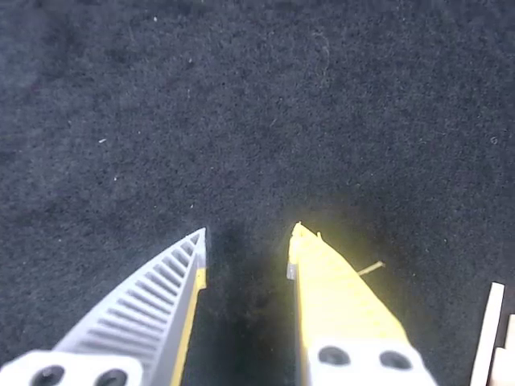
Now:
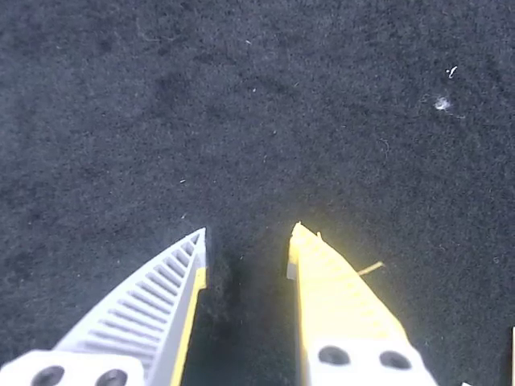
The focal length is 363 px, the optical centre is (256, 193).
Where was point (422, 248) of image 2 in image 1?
[399, 148]
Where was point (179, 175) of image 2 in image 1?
[98, 136]
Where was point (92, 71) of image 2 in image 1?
out of view
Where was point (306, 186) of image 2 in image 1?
[244, 112]
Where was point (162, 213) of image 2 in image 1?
[91, 180]
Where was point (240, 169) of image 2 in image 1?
[164, 112]
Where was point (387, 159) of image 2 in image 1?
[334, 57]
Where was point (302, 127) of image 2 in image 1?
[222, 46]
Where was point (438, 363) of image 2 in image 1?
[447, 268]
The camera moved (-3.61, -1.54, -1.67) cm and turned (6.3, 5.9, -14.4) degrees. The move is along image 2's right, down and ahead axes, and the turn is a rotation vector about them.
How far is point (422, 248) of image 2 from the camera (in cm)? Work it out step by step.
Match in image 1: (399, 148)
Lens distortion: small
Without the rotation = (399, 148) rotated by (-6.3, -5.9, 14.4) degrees = (359, 220)
Disparity in x = 359 - 422 = -63 px
Pixels from centre = 359 - 256 = 103 px
Depth = (focal length * move right - pixels from centre * move ahead) / disparity = (363 * (-3.61) - 103 * (-1.67)) / (-63) = (-1310.43 - (-172.01)) / (-63) = -1138.42 / (-63) = 18.1 cm
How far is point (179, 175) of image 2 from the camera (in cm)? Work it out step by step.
Match in image 1: (98, 136)
Lens distortion: small
Without the rotation = (98, 136) rotated by (-6.3, -5.9, 14.4) degrees = (70, 131)
Disparity in x = 70 - 179 = -109 px
Pixels from centre = 70 - 256 = -186 px
Depth = (focal length * move right - pixels from centre * move ahead) / disparity = (363 * (-3.61) - (-186) * (-1.67)) / (-109) = (-1310.43 - 310.62) / (-109) = -1621.05 / (-109) = 14.9 cm
